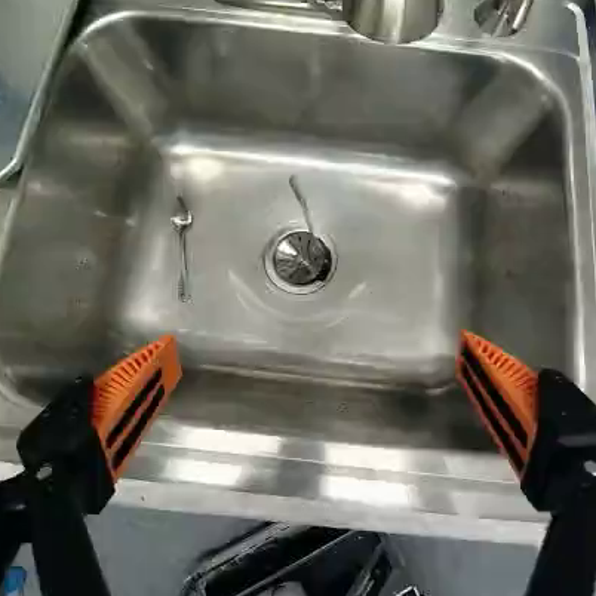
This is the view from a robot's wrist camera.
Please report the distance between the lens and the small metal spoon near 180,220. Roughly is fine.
21 inches
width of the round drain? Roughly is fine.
4 inches
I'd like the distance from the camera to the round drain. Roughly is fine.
22 inches
